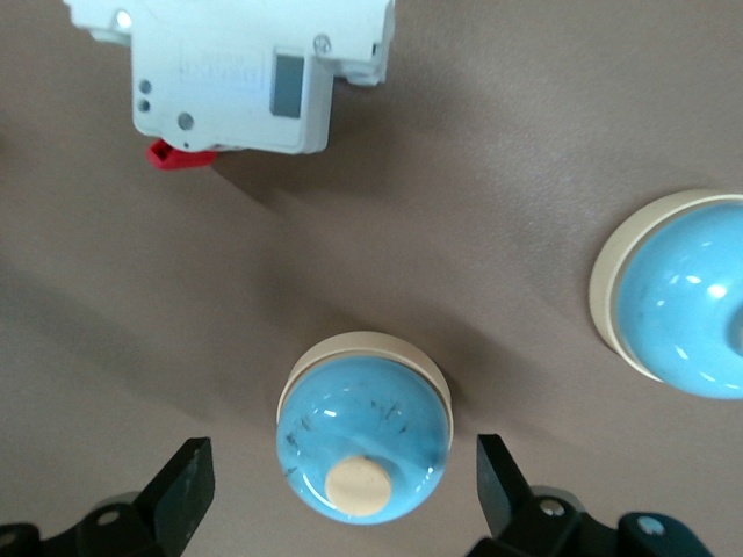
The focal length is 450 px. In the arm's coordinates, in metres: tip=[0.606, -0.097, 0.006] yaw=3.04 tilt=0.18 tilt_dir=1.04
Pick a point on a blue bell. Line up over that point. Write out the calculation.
Blue bell: at (363, 428)
Going straight down, the gripper lands at: (344, 443)
Offset right in the picture ~ 0.010 m
Offset up in the picture ~ 0.024 m
Picture right, in the arm's axes = (cos(yaw), sin(yaw)) = (cos(3.04), sin(3.04)) = (-0.995, 0.101)
Picture up, in the arm's axes = (-sin(yaw), cos(yaw)) = (-0.101, -0.995)
Move = offset right * picture right + offset up * picture up = 0.010 * (-0.995, 0.101) + 0.024 * (-0.101, -0.995) = (-0.012, -0.023) m
Goal = tip + move = (0.606, -0.097) + (-0.012, -0.023) = (0.594, -0.120) m
Length of the move = sqrt((-0.012)**2 + (-0.023)**2) = 0.026 m
Already lined up (within 0.02 m)? 0.026 >= 0.02, so no
